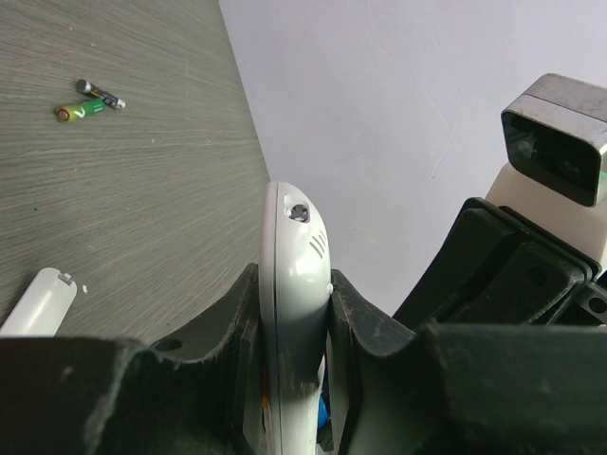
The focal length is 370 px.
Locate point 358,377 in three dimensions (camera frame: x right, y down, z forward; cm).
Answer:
(0.9, 2.4, 6.0)

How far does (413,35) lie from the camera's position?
0.677 m

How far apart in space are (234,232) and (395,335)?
43.9 centimetres

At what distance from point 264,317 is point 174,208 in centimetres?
30.2

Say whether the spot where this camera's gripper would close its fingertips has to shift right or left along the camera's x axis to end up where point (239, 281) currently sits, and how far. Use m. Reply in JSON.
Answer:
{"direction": "left", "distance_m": 0.018}

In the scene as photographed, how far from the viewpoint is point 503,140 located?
693mm

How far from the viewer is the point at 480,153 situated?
70.4 centimetres

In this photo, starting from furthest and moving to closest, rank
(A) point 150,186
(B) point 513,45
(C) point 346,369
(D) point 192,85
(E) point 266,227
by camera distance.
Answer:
(B) point 513,45 → (D) point 192,85 → (A) point 150,186 → (E) point 266,227 → (C) point 346,369

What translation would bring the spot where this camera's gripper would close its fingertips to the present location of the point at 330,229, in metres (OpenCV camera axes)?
(0.058, -0.017, 0.629)

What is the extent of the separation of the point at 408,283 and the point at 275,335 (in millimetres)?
719

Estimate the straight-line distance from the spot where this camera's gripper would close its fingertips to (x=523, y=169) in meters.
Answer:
0.115

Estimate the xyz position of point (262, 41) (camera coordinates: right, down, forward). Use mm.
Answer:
(-81, -365, 716)

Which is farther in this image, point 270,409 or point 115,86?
point 115,86

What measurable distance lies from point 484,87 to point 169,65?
1.807 ft

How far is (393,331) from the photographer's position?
0.082 metres

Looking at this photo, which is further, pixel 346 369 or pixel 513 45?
pixel 513 45

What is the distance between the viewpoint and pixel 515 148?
0.163 metres

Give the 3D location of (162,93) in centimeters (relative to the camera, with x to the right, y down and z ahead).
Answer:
(-15.4, -14.8, 40.2)

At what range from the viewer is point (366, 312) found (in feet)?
0.311

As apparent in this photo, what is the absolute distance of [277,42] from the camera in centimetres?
71.3

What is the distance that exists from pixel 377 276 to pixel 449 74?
1.370ft

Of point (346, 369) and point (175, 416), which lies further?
point (346, 369)

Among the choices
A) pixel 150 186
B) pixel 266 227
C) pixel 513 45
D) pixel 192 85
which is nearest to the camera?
pixel 266 227

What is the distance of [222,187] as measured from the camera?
49.9cm

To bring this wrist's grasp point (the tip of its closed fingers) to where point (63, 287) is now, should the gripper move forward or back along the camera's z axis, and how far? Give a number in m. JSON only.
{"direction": "forward", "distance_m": 0.066}

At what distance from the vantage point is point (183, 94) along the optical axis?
45.0 centimetres

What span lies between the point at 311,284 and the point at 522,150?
0.404 feet
